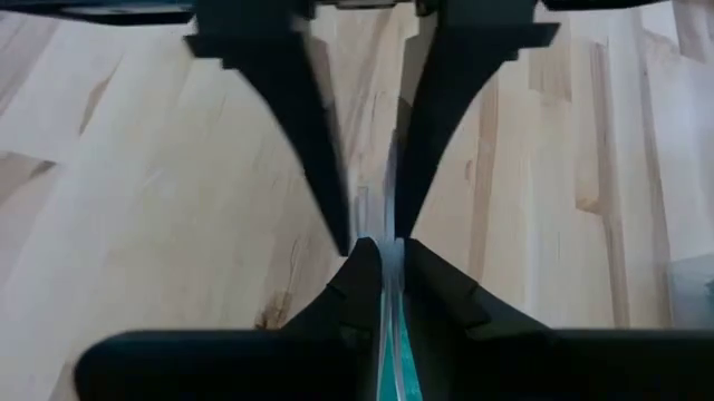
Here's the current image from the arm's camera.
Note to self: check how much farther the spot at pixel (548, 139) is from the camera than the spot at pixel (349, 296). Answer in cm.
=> 23.5 cm
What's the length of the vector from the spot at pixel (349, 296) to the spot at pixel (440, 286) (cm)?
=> 1.9 cm
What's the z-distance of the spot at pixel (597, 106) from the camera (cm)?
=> 32.9 cm
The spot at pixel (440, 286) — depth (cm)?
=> 7.4 cm
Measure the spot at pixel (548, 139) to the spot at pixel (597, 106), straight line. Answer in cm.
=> 7.3 cm
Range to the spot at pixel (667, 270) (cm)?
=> 28.9 cm
